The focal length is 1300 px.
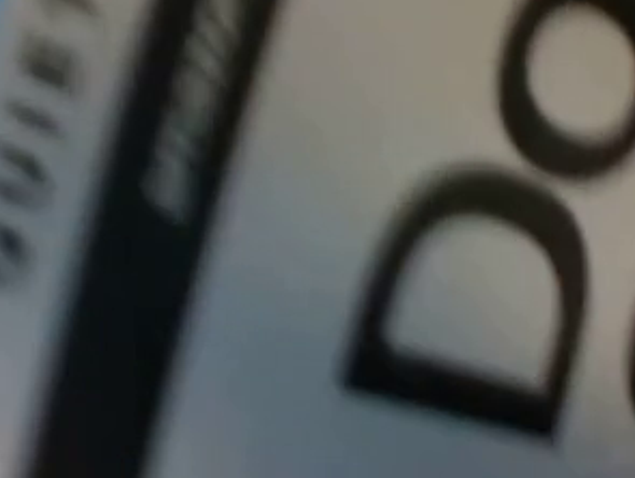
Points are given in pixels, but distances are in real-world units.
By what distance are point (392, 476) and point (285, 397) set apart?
0.01 metres

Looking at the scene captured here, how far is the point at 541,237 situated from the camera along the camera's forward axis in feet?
0.31

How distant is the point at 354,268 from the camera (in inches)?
3.37

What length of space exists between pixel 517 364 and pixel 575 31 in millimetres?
25

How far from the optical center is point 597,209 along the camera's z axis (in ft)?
0.32

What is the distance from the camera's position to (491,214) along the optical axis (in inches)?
3.62

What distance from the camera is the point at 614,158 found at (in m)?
0.10

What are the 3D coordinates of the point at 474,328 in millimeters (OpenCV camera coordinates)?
(11, 6, 93)

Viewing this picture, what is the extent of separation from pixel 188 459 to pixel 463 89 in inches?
1.22

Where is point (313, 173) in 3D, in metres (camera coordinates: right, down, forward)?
(0.000, -0.004, 0.083)

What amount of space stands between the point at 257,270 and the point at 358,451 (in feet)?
0.05

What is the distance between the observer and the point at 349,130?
3.32 inches

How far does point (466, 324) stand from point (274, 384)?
0.053 ft

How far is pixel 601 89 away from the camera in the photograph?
3.82 inches

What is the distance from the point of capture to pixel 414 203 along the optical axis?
88mm

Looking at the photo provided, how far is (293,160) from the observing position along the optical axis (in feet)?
0.27

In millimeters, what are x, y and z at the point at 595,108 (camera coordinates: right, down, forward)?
(21, -10, 97)
